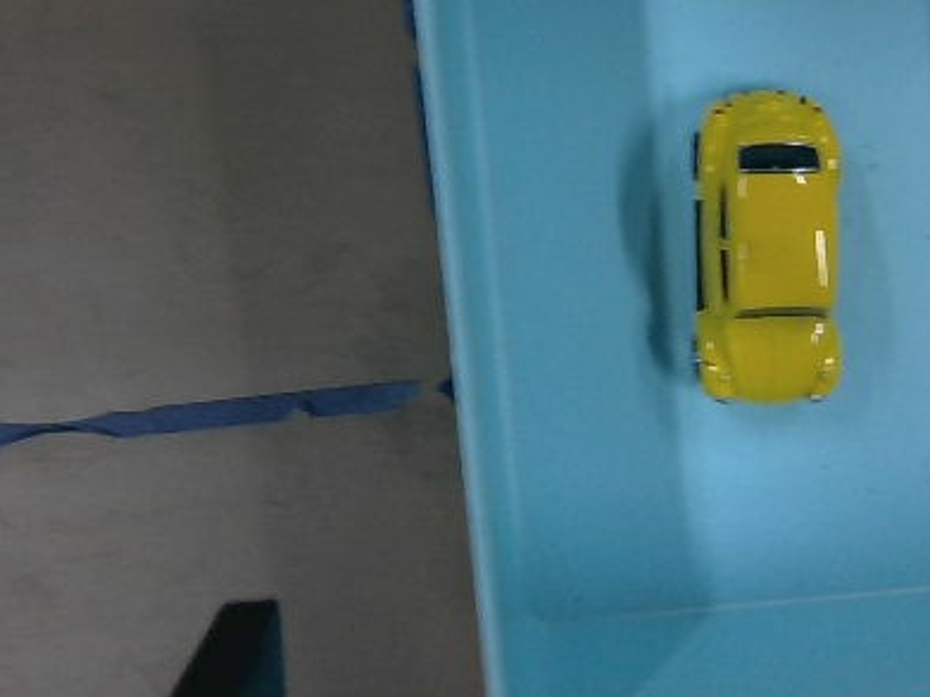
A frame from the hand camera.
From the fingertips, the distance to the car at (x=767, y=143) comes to 8.5 inches.
